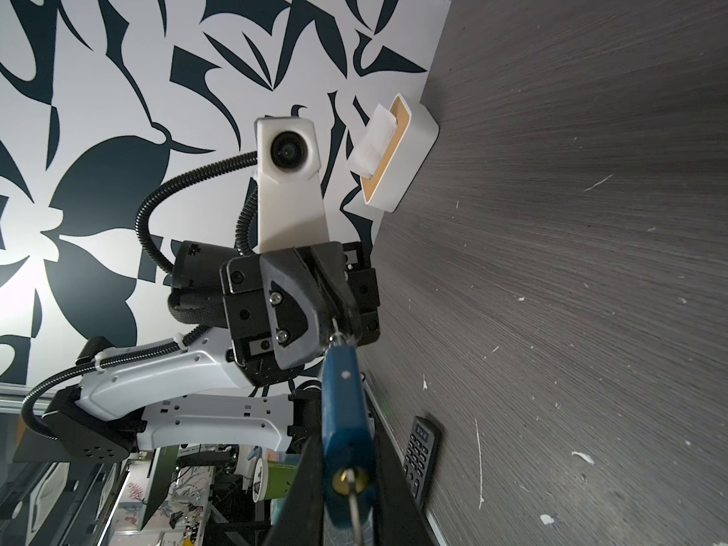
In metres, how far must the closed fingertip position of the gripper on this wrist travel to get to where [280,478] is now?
0.746

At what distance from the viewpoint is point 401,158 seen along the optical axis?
21.90 inches

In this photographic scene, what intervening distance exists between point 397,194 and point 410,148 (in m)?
0.089

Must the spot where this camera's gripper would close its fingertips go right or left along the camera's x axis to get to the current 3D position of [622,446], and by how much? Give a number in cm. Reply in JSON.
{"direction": "right", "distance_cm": 18.7}

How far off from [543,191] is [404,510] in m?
0.343

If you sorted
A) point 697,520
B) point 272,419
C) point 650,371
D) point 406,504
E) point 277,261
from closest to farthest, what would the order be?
point 406,504
point 277,261
point 697,520
point 650,371
point 272,419

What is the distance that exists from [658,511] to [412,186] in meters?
0.497

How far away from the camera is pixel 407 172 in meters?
0.577

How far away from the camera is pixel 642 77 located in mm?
270

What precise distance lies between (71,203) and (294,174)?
62.5 centimetres

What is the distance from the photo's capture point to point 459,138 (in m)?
0.487

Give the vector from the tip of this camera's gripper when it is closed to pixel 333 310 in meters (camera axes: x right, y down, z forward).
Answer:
(-0.007, -0.036, 0.037)

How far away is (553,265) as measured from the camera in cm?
30.1

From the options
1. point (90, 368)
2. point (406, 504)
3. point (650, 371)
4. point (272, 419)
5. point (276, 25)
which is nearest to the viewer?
point (406, 504)

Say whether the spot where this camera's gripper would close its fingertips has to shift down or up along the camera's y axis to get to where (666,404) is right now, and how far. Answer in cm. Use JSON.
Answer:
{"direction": "down", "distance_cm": 2.9}

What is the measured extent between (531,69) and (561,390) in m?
0.344

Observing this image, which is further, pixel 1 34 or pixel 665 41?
pixel 1 34

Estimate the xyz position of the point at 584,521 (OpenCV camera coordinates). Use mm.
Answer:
(163, 172, 233)

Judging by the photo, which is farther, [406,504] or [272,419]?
[272,419]

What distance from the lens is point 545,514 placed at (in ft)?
0.844

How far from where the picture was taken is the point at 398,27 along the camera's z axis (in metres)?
0.655

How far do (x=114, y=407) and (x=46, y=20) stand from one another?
0.592 metres

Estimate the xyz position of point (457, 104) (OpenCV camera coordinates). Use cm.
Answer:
(15.1, -25.7, 51.2)

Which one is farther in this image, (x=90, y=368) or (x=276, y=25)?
(x=276, y=25)

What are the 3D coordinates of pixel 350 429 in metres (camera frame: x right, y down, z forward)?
(-0.004, 0.037, 0.076)

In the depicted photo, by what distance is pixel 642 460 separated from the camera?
0.700 ft

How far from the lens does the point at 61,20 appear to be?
0.475m
